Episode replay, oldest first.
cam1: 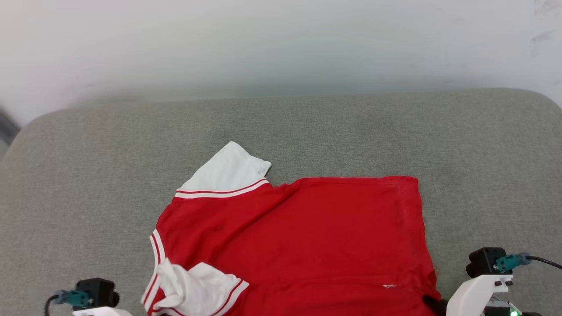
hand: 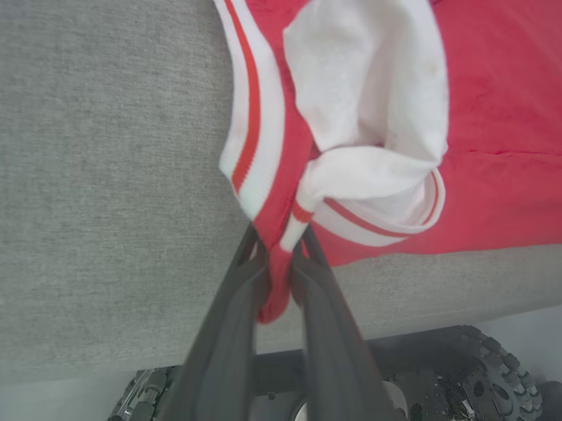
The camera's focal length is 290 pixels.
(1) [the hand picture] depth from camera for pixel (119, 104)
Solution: Pixel (119, 104) sits 13.0 centimetres from the camera.
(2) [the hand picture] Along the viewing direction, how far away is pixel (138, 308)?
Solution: The camera sees pixel (138, 308) at a depth of 14.1 centimetres.
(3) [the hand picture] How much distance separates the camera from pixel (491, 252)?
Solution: Measured from the camera, pixel (491, 252) is 20.7 centimetres away.
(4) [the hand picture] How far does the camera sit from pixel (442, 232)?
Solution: Looking through the camera, pixel (442, 232) is about 18.0 centimetres away.
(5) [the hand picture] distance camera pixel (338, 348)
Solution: From the lens, pixel (338, 348) is about 6.1 centimetres away.
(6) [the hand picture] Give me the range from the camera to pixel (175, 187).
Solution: The camera sees pixel (175, 187) at a depth of 13.9 centimetres.
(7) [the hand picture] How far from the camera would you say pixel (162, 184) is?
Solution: As far as I can tell, pixel (162, 184) is 13.8 centimetres from the camera.
